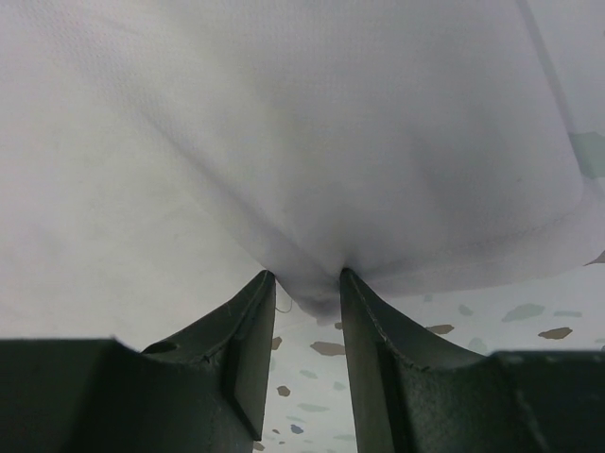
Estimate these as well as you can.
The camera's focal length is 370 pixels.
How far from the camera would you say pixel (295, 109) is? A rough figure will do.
~11 centimetres

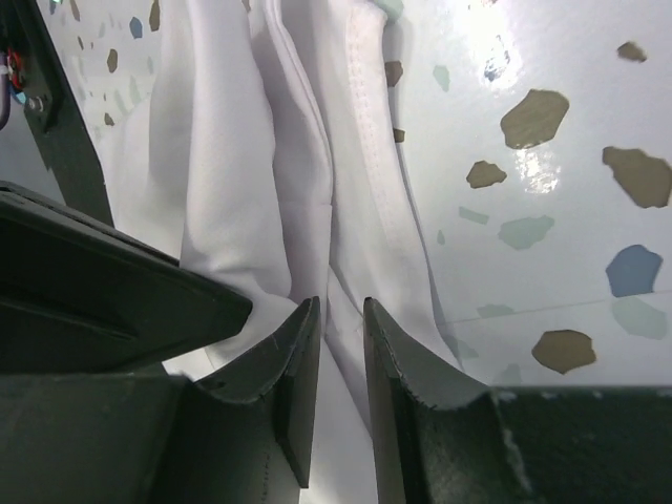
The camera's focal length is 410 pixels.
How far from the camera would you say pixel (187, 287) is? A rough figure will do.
~13 centimetres

